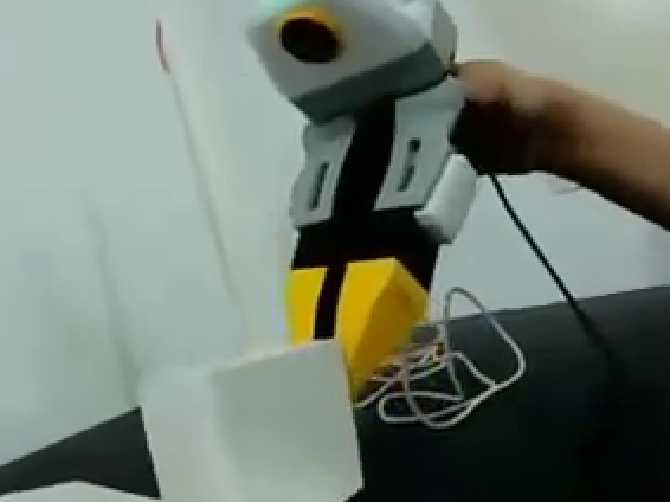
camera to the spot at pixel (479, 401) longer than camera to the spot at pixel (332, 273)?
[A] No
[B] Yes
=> B
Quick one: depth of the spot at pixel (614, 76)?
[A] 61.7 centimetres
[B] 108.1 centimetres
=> A
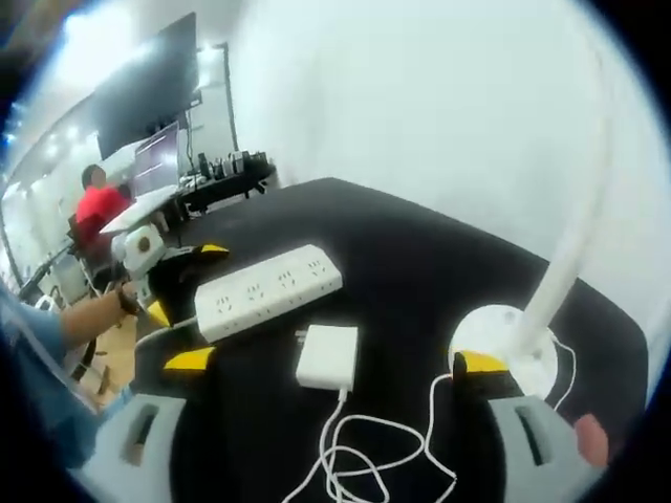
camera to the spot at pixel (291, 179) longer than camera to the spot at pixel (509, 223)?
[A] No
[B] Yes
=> B
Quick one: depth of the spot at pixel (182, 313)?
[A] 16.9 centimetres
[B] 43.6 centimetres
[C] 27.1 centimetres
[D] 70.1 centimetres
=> C
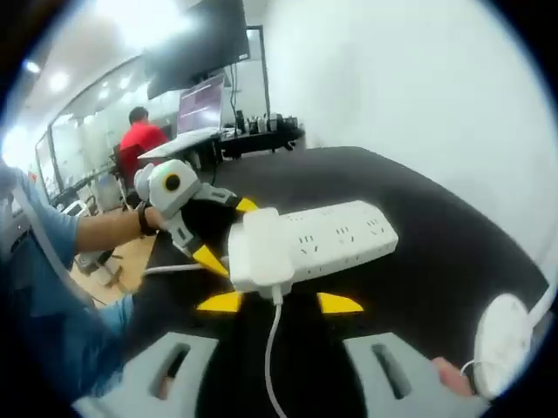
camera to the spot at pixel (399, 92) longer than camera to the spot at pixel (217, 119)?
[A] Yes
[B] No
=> B
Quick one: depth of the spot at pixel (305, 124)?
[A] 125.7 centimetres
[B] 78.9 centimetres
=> A
